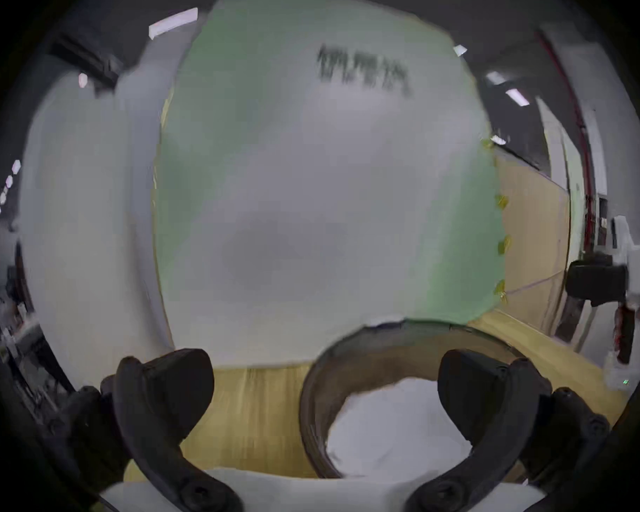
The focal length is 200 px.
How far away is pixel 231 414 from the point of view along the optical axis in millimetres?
312

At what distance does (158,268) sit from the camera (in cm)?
34.6

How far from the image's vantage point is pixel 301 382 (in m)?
0.42

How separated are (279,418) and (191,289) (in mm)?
334

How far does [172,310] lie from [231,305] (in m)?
0.14

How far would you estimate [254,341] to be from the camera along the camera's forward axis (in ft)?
1.52

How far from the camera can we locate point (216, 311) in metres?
0.42

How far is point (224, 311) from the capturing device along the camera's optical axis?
426 millimetres

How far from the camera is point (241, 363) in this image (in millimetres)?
442

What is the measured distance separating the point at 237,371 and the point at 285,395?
0.495 ft

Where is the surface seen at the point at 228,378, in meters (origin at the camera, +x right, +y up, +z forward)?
(-0.240, -0.315, 0.423)

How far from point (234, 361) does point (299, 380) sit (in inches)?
6.65

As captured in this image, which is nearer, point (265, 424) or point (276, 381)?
point (265, 424)

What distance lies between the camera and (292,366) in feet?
1.59

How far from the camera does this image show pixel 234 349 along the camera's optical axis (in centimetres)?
43.5

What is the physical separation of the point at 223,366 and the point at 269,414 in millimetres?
175

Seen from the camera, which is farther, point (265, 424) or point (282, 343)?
point (282, 343)

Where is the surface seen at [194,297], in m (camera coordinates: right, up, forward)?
(-0.284, -0.093, 0.390)

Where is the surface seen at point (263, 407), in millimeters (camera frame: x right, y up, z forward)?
(-125, -328, 341)

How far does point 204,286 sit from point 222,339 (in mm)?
137
